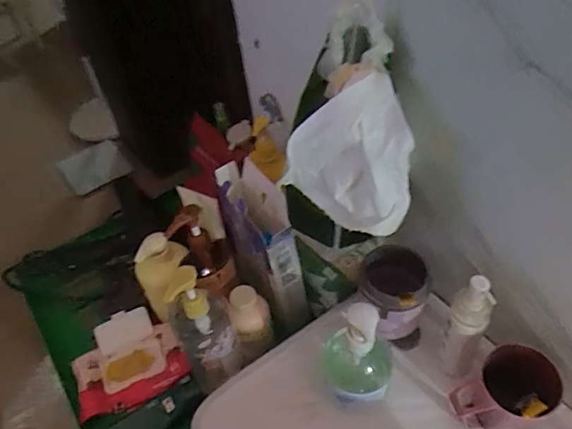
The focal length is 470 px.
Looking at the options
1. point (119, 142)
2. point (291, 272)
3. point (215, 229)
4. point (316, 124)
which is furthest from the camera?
point (119, 142)

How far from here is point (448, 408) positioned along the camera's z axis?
1.858ft

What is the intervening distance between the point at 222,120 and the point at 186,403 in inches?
18.62

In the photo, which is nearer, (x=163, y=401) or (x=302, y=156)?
(x=302, y=156)

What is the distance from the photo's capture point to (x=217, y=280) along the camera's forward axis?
0.677 meters

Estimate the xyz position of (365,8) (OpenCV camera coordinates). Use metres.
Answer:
(0.075, -0.195, 0.443)

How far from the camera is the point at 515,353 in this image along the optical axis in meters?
0.486

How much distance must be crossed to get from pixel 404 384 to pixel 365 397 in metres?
0.078

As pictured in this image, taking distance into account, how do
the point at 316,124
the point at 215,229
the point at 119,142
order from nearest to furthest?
the point at 316,124, the point at 215,229, the point at 119,142

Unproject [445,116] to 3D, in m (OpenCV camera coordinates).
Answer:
(0.169, -0.104, 0.497)

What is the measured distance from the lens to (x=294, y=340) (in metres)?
0.647

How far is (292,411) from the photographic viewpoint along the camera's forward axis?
23.29 inches

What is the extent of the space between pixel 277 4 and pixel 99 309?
0.617 meters

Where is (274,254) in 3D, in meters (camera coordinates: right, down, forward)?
(-0.016, 0.054, 0.631)

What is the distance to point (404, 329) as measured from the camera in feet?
1.985

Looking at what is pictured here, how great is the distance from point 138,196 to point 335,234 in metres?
0.588

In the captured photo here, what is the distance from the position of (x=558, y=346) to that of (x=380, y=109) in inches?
13.04

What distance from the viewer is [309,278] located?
69.9 cm

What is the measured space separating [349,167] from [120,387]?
1.681ft

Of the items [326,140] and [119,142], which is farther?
[119,142]

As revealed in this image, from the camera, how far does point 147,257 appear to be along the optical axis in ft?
2.310

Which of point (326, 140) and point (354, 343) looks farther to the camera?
point (354, 343)

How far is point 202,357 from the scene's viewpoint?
607mm
